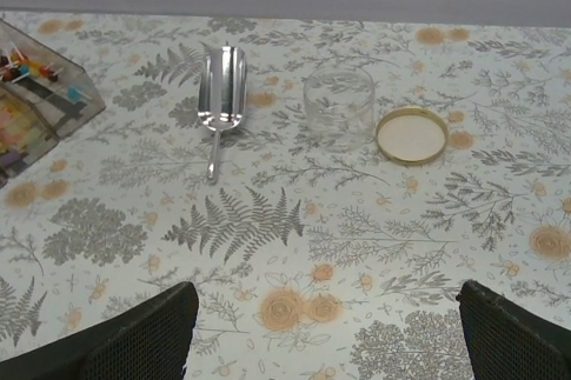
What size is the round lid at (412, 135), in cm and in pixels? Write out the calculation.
Real span ≈ 8.4 cm
Edge pixels: (376, 135), (446, 135)
Span in pixels = 446 - 376 = 70 px
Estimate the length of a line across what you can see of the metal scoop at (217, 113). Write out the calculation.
Real span ≈ 5.5 cm
Edge pixels: (197, 113), (242, 114)
Span in pixels = √((242 - 197)² + (114 - 113)²) = 45 px
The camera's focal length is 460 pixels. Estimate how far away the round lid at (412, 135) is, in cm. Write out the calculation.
Distance from the camera = focal length · real span / span in pixels = 460 · 8.4 / 70 = 55.2 cm
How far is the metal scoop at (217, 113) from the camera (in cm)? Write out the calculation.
Distance from the camera = focal length · real span / span in pixels = 460 · 5.5 / 45 = 56.2 cm
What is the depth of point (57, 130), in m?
0.615
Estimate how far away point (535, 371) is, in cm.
9.4
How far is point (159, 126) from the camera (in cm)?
60.3
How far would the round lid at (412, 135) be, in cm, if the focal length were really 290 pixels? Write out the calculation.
Distance from the camera = focal length · real span / span in pixels = 290 · 8.4 / 70 = 34.8 cm
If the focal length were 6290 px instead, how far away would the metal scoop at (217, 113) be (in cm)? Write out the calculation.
Distance from the camera = focal length · real span / span in pixels = 6290 · 5.5 / 45 = 768.8 cm
